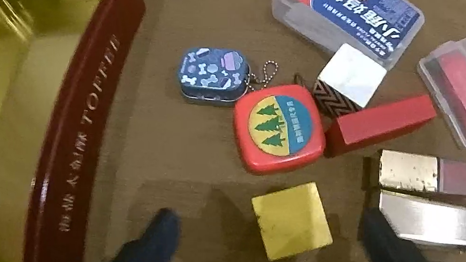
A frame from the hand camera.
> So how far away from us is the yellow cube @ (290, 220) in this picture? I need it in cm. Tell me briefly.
From the viewpoint of this photo, the yellow cube @ (290, 220) is 13.3cm away.
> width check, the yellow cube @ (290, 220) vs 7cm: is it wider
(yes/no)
No.
